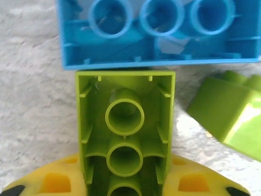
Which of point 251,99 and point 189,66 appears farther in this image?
point 189,66

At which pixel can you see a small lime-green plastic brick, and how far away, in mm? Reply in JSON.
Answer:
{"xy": [124, 135], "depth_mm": 73}

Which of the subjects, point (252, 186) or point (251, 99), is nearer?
point (251, 99)

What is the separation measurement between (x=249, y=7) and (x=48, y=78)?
3.15 inches

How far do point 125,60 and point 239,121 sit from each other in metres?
0.047

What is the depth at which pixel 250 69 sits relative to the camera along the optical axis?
0.090m

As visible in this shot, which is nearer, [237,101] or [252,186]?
[237,101]

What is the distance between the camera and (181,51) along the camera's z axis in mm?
85

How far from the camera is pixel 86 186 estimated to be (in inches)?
2.47

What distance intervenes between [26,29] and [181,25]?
0.205 feet

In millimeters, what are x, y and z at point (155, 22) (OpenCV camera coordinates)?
(10, -30, 80)

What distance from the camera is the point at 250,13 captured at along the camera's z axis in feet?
0.219

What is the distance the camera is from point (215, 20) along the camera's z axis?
71 mm

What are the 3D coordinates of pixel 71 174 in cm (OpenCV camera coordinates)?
(-2.1, 2.7, 7.1)

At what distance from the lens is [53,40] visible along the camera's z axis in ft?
0.268

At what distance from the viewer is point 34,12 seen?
7.8cm

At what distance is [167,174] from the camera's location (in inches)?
2.81

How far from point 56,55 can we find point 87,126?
33 millimetres
